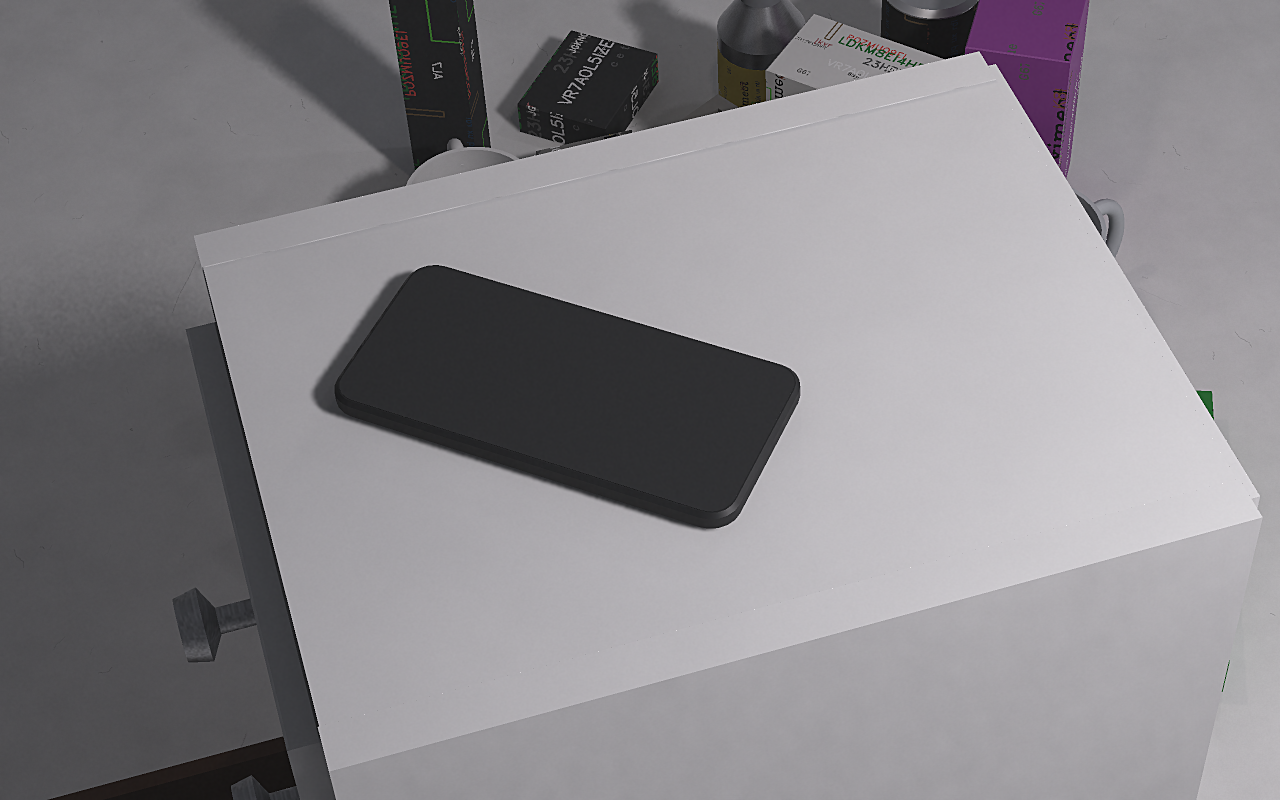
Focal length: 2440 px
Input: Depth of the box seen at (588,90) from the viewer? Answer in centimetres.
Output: about 171cm
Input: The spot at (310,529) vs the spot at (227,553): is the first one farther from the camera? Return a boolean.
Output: false
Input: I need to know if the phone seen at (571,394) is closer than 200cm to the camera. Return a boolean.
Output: true
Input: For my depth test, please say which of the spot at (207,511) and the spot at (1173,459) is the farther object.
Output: the spot at (207,511)
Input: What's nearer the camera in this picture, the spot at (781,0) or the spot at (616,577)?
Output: the spot at (616,577)
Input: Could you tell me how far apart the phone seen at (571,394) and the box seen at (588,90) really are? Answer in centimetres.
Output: about 89cm
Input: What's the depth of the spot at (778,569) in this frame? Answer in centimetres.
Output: about 81cm
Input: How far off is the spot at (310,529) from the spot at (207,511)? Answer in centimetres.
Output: about 70cm
